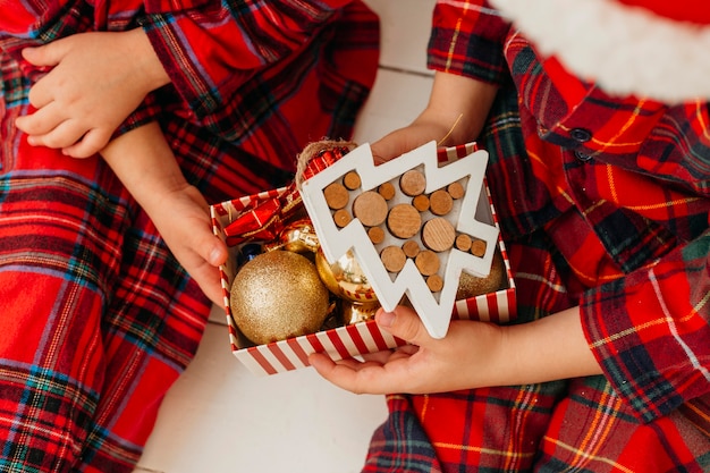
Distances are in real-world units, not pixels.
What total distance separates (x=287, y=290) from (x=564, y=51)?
13.1 inches

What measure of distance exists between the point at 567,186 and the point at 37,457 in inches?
24.0

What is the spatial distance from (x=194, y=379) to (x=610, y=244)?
0.52 meters

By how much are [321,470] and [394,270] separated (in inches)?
14.6

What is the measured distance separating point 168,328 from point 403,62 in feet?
1.59

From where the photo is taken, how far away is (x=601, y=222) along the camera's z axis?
2.25 ft

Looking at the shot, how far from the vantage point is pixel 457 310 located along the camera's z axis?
641 mm

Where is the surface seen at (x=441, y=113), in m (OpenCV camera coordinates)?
(0.09, -0.13, 0.76)

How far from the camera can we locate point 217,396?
86 centimetres

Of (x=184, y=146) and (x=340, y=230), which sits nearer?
(x=340, y=230)

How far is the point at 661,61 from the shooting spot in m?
0.34

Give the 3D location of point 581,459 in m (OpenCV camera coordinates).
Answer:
(0.22, 0.22, 0.67)

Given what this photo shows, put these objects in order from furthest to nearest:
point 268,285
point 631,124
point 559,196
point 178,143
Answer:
point 178,143
point 559,196
point 268,285
point 631,124

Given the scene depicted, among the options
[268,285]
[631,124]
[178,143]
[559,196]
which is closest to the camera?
[631,124]

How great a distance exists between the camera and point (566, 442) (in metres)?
0.68

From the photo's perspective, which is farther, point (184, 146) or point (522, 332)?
point (184, 146)

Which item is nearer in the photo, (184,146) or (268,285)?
(268,285)

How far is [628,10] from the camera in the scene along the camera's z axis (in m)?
0.34

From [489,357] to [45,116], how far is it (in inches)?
21.3

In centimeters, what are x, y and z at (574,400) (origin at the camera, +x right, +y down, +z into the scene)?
(22, 17, 70)

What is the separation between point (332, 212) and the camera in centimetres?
56

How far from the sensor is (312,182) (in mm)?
553

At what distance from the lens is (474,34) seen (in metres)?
0.73
